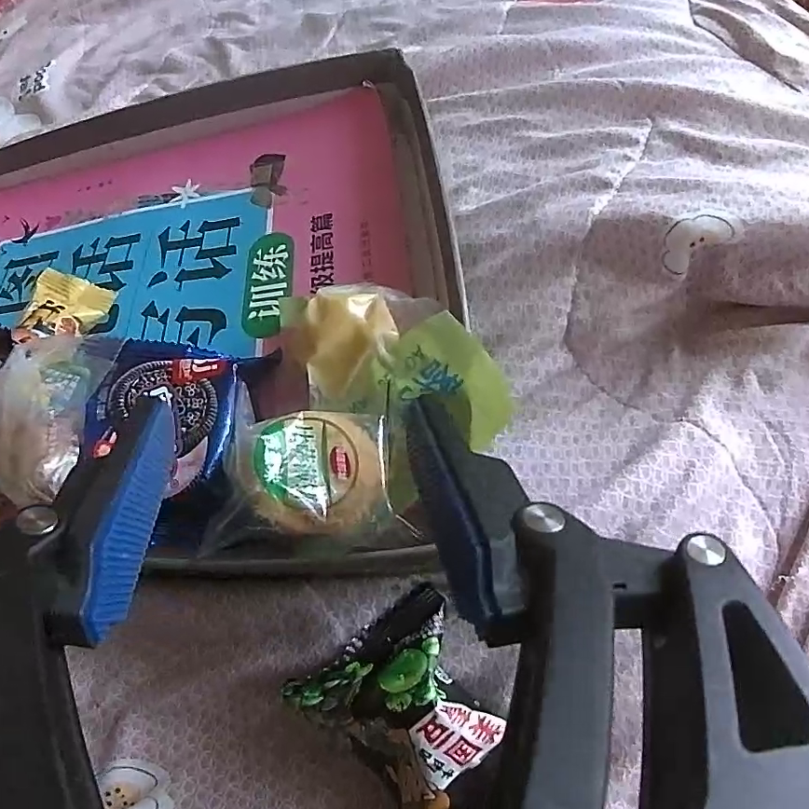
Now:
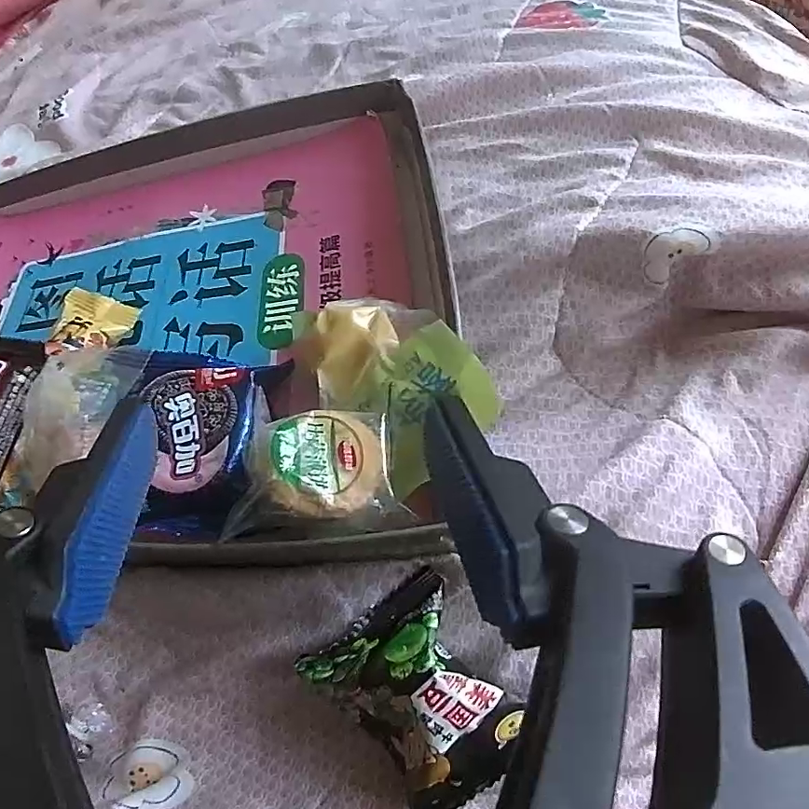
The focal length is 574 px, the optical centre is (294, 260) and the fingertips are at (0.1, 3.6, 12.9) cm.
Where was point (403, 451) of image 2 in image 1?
[399, 456]
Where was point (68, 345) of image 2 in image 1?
[38, 331]
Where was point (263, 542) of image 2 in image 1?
[245, 558]
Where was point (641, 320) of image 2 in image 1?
[656, 312]
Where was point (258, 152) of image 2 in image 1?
[246, 124]
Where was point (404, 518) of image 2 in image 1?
[402, 535]
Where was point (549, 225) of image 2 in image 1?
[561, 207]
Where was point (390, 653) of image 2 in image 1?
[386, 682]
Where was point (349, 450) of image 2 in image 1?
[342, 458]
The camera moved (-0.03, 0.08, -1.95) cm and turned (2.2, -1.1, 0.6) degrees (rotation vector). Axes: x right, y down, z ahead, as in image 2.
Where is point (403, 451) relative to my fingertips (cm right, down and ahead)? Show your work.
Same point in image 1: (399, 456)
Lens distortion: small
With the camera's turn undone = (399, 456) rotated by (-2.2, 1.1, -0.6) degrees = (414, 481)
Shift in y = 481 - 451 = 30 px
Pixels from centre = 481 - 260 = 221 px
Depth = (focal length * move down - pixels from centre * move ahead) / shift = (574 * 0.08 - 221 * (-1.95)) / 30 = (45.92 - (-430.95)) / 30 = 476.87 / 30 = 15.9 cm
Right of the camera: about 3.2 cm
Down from the camera: about 5.6 cm
From the fingertips = (right, down, depth) - fingertips = (3.2, 5.6, 15.9) - (0.1, 3.6, 12.9) = (3.1, 2.0, 3.0) cm
Is that point where the fingertips would close? no
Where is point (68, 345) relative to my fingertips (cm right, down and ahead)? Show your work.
Same point in image 1: (38, 331)
Lens distortion: too large to triangulate
Depth by eye: about 22.5 cm
Right of the camera: about -9.5 cm
Down from the camera: about 3.6 cm
From the fingertips = (right, down, depth) - fingertips = (-9.5, 3.6, 22.5) - (0.1, 3.6, 12.9) = (-9.6, 0.0, 9.6) cm
Is that point where the fingertips would close? no
